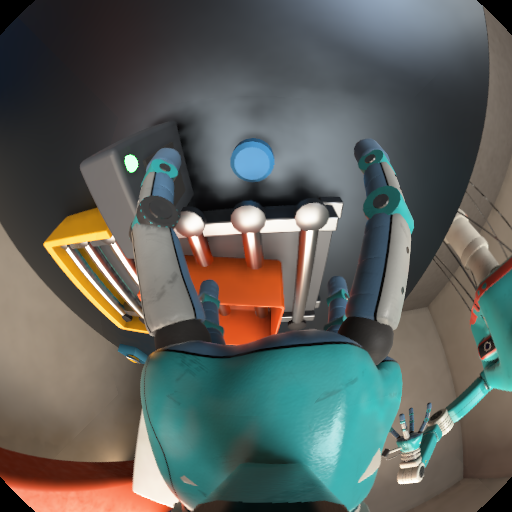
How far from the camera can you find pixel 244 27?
0.413 ft

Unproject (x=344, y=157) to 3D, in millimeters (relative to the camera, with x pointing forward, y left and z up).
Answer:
(243, -123, 137)

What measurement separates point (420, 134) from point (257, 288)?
34.5 cm

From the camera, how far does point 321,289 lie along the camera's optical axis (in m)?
0.45

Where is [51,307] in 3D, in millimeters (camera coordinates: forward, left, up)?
(746, 1219, -307)

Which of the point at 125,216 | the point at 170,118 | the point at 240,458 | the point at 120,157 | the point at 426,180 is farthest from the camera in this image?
the point at 426,180

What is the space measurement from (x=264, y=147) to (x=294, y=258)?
0.18 meters

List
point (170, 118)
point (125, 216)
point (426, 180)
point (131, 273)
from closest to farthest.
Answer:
point (125, 216)
point (170, 118)
point (426, 180)
point (131, 273)

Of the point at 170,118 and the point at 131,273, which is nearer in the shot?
the point at 170,118

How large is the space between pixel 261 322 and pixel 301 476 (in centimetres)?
41.6

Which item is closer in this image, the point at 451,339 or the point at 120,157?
the point at 120,157

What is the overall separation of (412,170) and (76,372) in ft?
5.92

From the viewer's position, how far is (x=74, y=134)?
0.650 feet

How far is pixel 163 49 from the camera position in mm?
138

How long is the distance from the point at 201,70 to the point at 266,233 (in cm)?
24.3

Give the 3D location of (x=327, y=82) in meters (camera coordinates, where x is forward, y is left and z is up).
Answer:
(0.173, -0.087, 0.210)

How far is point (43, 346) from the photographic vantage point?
620 millimetres

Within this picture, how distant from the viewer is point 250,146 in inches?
8.57

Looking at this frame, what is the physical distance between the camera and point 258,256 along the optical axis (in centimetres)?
29.5

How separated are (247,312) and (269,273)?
0.527 ft

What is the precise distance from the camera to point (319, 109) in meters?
0.20

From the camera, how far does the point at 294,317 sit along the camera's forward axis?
0.42 m

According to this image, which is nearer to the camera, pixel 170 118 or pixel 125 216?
pixel 125 216
